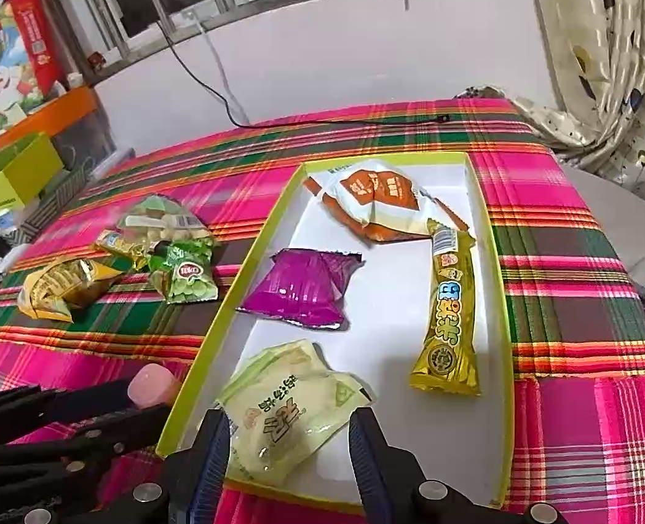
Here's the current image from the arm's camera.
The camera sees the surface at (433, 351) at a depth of 17.0cm.
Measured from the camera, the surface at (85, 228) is 47.9cm away.
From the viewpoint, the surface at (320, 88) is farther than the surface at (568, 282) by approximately 51.0cm.
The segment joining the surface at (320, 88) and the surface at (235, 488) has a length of 73.8cm.
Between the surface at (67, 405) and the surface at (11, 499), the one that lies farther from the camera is the surface at (67, 405).
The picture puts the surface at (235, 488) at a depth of 14.6cm.
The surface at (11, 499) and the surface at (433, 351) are 18.7cm apart.
